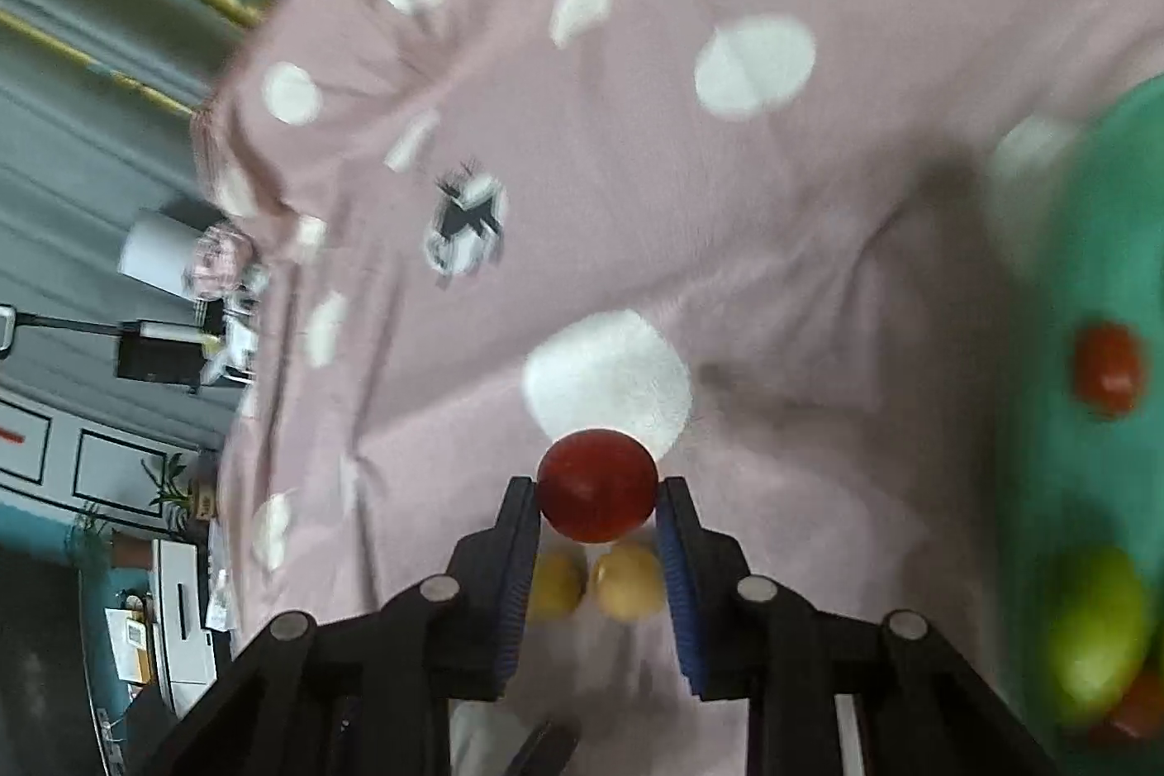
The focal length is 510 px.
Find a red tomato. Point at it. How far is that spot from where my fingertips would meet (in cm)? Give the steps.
Where the fingertips would meet: at (605, 503), depth: about 12.9 cm
Red tomato: at (596, 492), depth: about 11.8 cm
Forward = object depth - fingertip depth = 11.8 - 12.9 = -1.1 cm
Right of the fingertips: about -0.2 cm
Down from the fingertips: about -0.6 cm
Distance = sqrt(forward^2 + right^2 + down^2) = sqrt((-1.1)^2 + (-0.2)^2 + (-0.6)^2) = 1.3 cm
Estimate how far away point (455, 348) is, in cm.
26.6
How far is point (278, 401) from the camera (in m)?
0.413
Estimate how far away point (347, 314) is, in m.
0.361
